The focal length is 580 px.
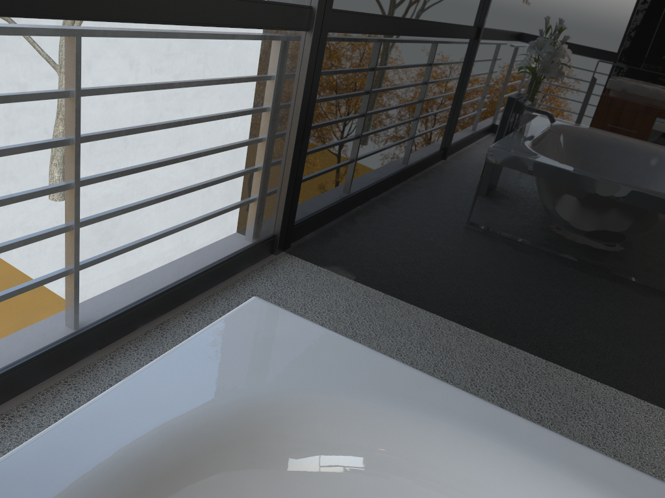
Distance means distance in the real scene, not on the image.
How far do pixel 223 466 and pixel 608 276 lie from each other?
1657mm

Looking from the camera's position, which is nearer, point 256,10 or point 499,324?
point 256,10

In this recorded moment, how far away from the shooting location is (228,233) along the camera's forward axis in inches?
154

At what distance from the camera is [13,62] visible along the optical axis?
2591mm

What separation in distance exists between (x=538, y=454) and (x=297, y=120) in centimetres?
173

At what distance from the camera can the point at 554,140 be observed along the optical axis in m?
2.03

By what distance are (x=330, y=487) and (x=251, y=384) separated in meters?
0.23

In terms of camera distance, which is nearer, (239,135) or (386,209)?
(386,209)

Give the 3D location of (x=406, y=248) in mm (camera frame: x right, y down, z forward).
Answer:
(309, 23, 2414)

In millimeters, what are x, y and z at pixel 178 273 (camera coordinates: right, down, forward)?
(-1330, 265, 4966)

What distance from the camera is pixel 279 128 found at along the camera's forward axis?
6142 mm

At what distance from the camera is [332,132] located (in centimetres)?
242

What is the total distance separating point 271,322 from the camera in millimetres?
1229

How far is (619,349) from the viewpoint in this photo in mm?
2132

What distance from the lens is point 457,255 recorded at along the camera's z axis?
7.60 ft

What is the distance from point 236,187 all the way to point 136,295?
5.20 feet

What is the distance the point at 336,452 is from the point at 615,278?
1481 mm

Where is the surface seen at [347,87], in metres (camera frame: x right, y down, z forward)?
(0.06, -0.63, 2.33)

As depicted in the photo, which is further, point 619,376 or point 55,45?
point 55,45

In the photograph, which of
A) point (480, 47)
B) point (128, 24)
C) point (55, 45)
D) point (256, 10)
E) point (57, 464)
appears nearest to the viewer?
point (57, 464)

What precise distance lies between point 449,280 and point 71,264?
9.91 feet

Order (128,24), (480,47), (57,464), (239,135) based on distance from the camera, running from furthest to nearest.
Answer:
(239,135) > (128,24) > (480,47) > (57,464)

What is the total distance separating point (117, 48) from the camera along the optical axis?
2997 millimetres
